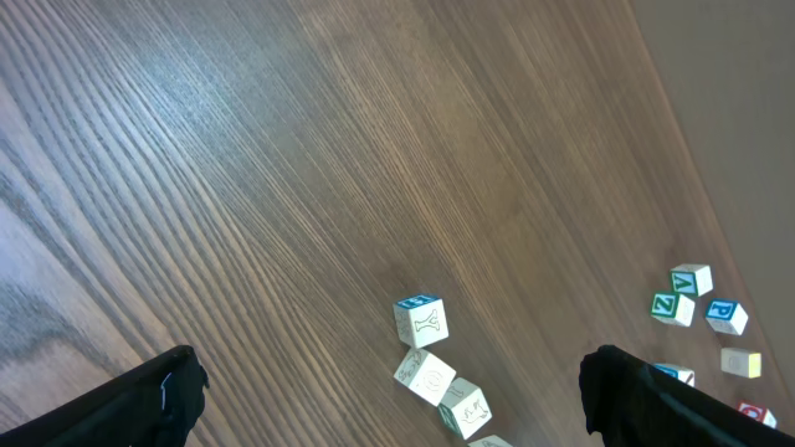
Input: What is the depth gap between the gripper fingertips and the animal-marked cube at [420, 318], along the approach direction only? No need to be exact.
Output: about 0.17 m
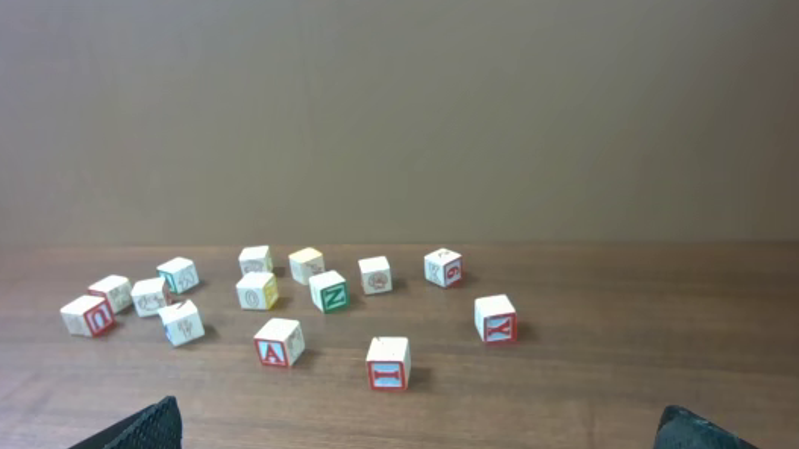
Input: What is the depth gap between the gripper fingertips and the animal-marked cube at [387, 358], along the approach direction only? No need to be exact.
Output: about 0.24 m
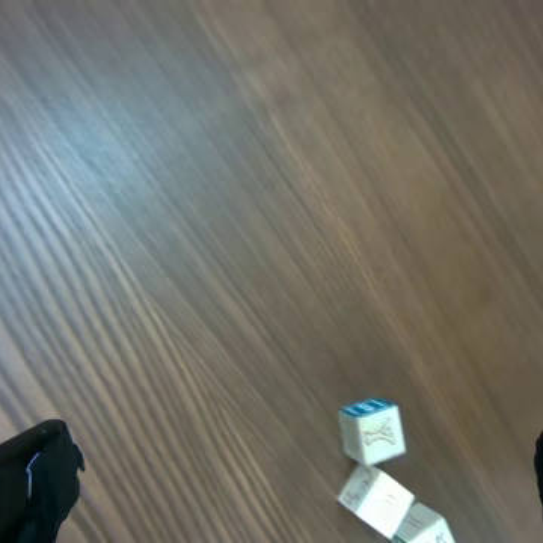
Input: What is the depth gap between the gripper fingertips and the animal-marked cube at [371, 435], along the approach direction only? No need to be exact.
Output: about 0.15 m
